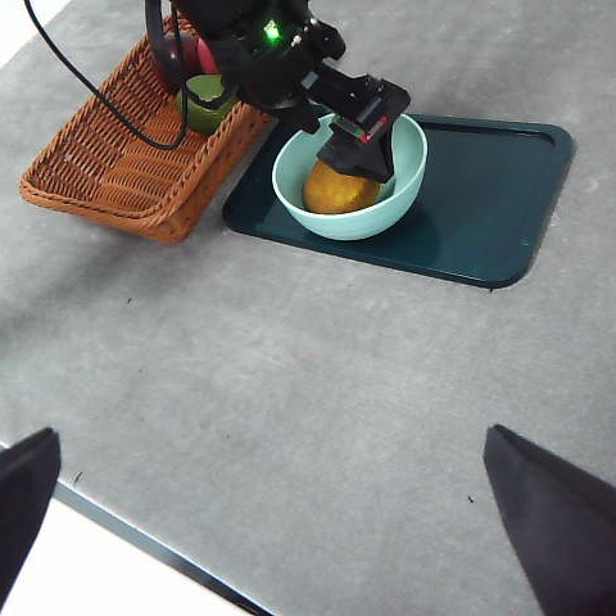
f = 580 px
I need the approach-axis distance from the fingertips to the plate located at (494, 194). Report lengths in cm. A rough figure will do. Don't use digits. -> thirty-five centimetres
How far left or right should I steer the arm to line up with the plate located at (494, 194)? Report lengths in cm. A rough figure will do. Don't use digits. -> right by seventeen centimetres
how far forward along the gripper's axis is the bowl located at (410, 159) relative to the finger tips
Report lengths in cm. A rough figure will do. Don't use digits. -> thirty-six centimetres
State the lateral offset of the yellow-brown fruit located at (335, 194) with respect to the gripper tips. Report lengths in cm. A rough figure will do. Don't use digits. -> right by five centimetres
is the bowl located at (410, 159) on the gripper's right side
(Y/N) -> Y
